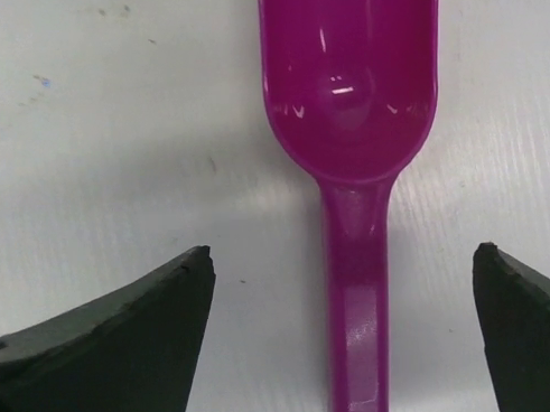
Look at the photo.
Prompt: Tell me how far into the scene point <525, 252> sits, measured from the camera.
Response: 19.3 centimetres

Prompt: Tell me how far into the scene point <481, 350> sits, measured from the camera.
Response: 19.6 centimetres

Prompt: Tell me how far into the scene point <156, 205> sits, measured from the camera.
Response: 20.3 centimetres

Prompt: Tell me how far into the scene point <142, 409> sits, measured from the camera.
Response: 10.4 centimetres

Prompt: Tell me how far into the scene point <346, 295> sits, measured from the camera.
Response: 16.9 centimetres

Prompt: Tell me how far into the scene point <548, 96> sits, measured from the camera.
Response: 19.0 centimetres

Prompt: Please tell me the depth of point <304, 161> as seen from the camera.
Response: 15.9 centimetres

